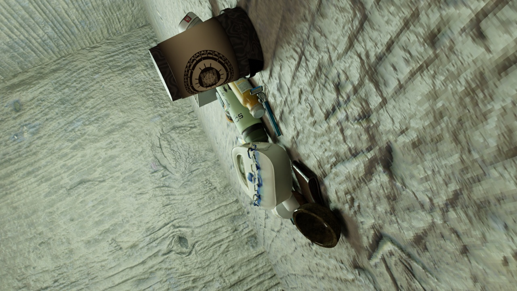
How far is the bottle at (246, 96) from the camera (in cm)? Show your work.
Edge pixels: (236, 80), (260, 117)
Actual size parallel to the image plane ≈ 12.6 cm
Size in the image = √((260 − 236)² + (117 − 80)²) = 44 px
Focal length ≈ 370 px
Distance from the camera = focal length × actual size / size in the image = 370 × 12.6 / 44 = 106.0 cm
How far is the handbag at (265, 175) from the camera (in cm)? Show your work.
Edge pixels: (264, 142), (264, 208)
Actual size parallel to the image plane ≈ 19.2 cm
Size in the image = 208 − 142 = 66 px
Distance from the camera = focal length × actual size / size in the image = 370 × 19.2 / 66 = 107.6 cm
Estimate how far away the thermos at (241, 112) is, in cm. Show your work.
Edge pixels: (219, 86), (261, 142)
Actual size parallel to the image plane ≈ 21.5 cm
Size in the image = √((261 − 219)² + (142 − 86)²) = 70 px
Distance from the camera = focal length × actual size / size in the image = 370 × 21.5 / 70 = 113.6 cm
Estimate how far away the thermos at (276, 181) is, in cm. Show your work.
Edge pixels: (276, 144), (288, 210)
Actual size parallel to the image plane ≈ 20.6 cm
Size in the image = √((288 − 276)² + (210 − 144)²) = 67 px
Distance from the camera = focal length × actual size / size in the image = 370 × 20.6 / 67 = 113.8 cm
